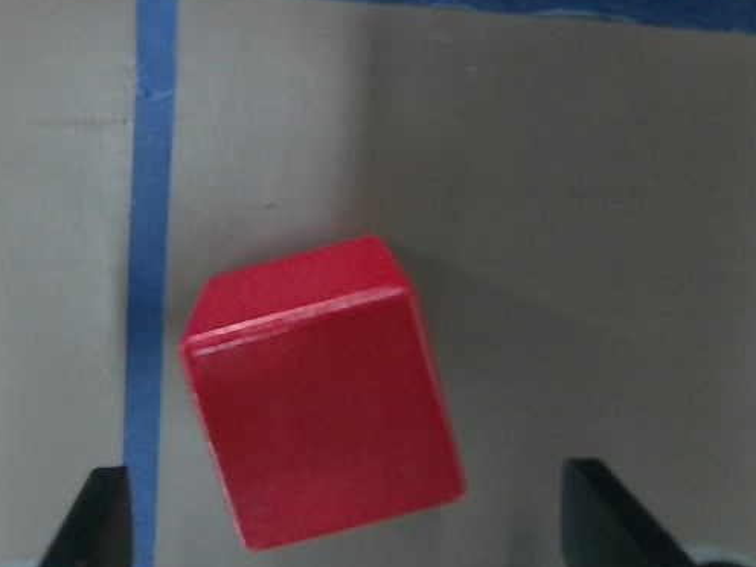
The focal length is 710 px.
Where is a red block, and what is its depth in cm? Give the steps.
Pixel: (307, 355)
Edges: (202, 423), (432, 363)
Size in the image = sqrt((432 - 202)^2 + (423 - 363)^2) = 238 px
True size ≈ 4.8 cm
Depth = focal length * true size / size in the image = 710 * 4.8 / 238 = 14.3 cm
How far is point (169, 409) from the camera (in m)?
0.20
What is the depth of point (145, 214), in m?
0.18
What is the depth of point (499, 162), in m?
0.18
